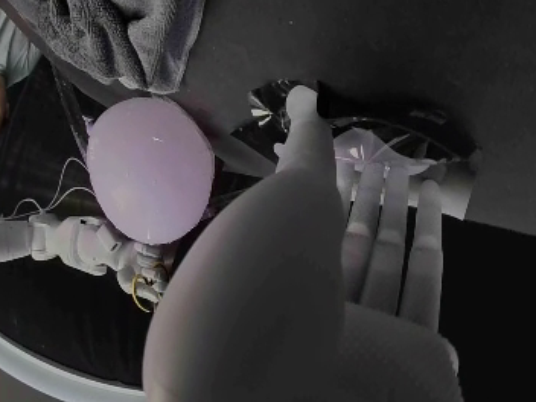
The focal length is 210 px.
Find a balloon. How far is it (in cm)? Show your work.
Location: (149, 165)
Endpoints: (119, 103), (184, 234)
Apparent size = sqrt((184 - 119)^2 + (234 - 103)^2) = 146 px
Physical size ≈ 16.2 cm
Distance = focal length * physical size / apparent size = 210 * 16.2 / 146 = 23.3 cm
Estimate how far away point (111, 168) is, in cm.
20.3
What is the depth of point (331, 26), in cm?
8.1
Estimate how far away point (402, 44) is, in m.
0.071
